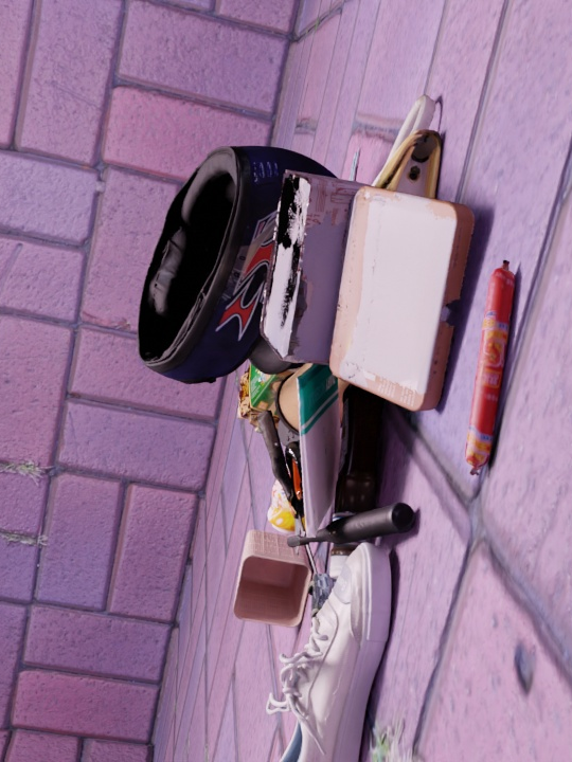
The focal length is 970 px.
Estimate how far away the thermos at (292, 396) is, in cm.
114.7
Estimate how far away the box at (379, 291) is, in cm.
89.2
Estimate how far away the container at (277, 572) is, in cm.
128.1
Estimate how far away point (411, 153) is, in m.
1.01
